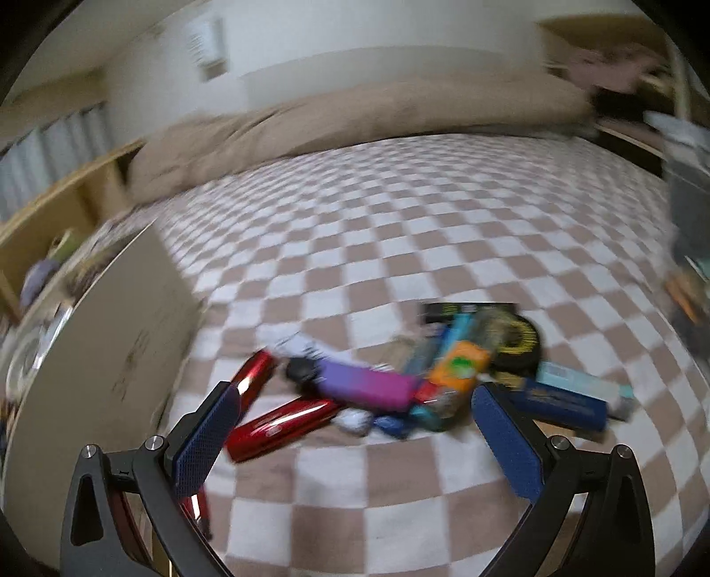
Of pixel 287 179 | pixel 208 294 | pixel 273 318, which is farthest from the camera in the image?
pixel 287 179

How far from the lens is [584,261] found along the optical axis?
0.220m

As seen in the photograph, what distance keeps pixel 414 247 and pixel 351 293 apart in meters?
0.094

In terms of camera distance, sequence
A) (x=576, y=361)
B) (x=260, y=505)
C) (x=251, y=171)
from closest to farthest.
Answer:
(x=260, y=505)
(x=576, y=361)
(x=251, y=171)

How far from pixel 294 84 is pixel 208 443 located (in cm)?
126.8

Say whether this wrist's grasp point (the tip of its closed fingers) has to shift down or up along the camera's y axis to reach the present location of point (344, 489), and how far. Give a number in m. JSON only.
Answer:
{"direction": "down", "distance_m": 0.064}

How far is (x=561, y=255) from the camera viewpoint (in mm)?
234

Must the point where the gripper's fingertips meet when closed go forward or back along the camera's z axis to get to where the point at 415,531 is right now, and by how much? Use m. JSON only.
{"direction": "back", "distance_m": 0.029}

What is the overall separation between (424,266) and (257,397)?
192 mm

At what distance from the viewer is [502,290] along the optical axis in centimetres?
21.7

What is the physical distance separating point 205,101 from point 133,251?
122.3 centimetres

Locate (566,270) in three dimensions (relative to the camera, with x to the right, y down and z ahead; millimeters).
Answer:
(212, -36, 217)

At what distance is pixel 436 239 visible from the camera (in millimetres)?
295

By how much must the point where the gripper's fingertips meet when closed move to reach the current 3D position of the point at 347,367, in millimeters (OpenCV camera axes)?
(-7, 2, 37)

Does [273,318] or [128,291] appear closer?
[128,291]

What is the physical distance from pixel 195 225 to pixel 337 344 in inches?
19.60

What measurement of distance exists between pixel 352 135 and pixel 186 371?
0.808 metres

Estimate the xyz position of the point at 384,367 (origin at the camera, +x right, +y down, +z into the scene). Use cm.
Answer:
(1.8, 4.0, 17.4)

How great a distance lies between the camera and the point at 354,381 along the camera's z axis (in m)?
0.158

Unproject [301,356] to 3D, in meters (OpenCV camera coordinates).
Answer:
(-0.038, 0.035, 0.182)

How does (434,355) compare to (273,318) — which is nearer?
(434,355)

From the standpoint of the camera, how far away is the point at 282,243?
0.352 meters

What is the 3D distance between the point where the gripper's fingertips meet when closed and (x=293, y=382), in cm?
5.7

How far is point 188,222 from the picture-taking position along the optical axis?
0.540 m

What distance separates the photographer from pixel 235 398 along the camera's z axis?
0.324 feet

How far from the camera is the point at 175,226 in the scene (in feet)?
1.788
